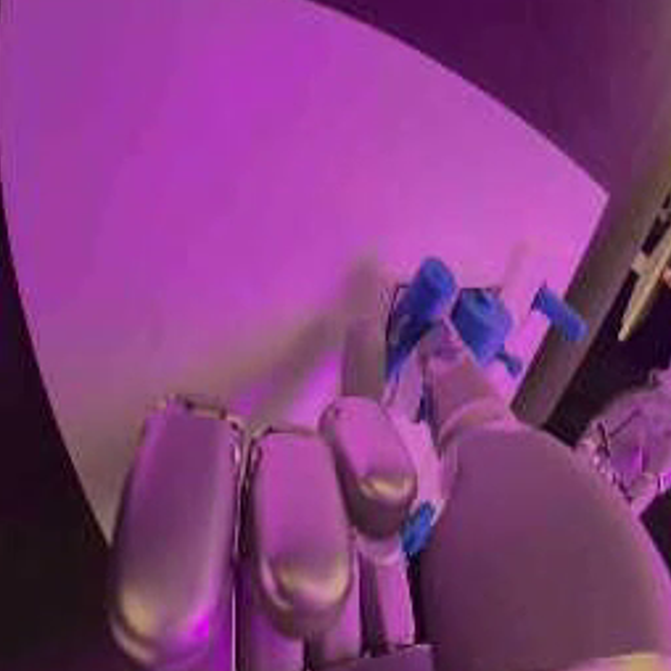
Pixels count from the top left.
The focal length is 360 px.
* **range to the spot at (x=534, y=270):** 23.5 cm.
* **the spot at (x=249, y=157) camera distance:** 9.7 cm.
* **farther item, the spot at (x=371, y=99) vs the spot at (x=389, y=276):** The spot at (x=389, y=276).
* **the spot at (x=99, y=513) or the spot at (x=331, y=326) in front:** The spot at (x=99, y=513).
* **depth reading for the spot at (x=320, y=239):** 12.2 cm.
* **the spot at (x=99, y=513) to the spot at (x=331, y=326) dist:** 10.3 cm.
